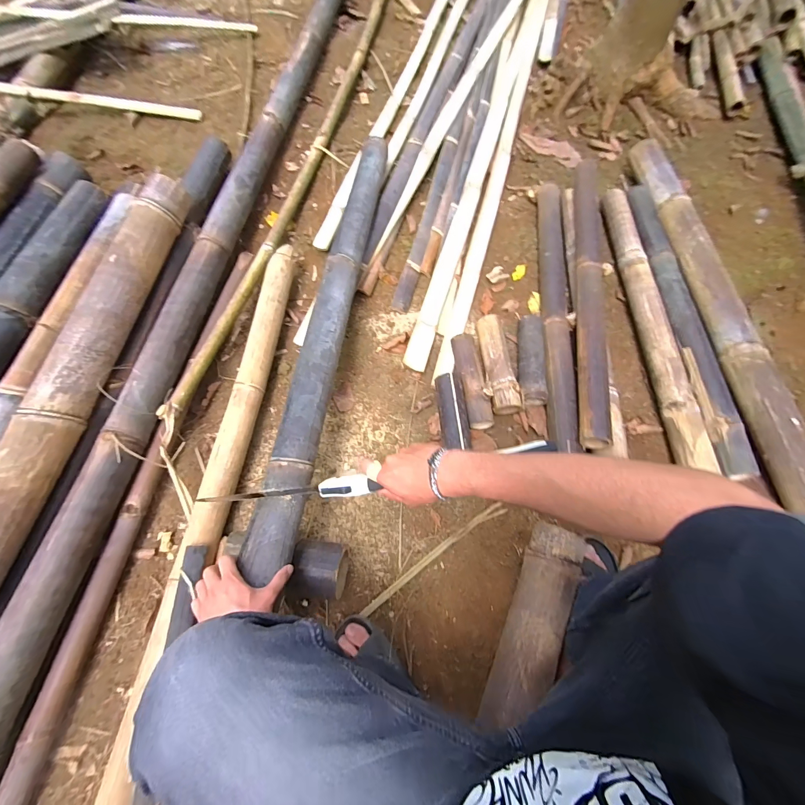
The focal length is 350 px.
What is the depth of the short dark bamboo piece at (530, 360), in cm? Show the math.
Edges: (529, 314), (534, 406)
True span ≈ 22.8 cm
Apparent span = sqrt((534 - 529)^2 + (406 - 314)^2) = 92 px
Distance = focal length * true span / apparent span = 350 * 22.8 / 92 = 86.7 cm
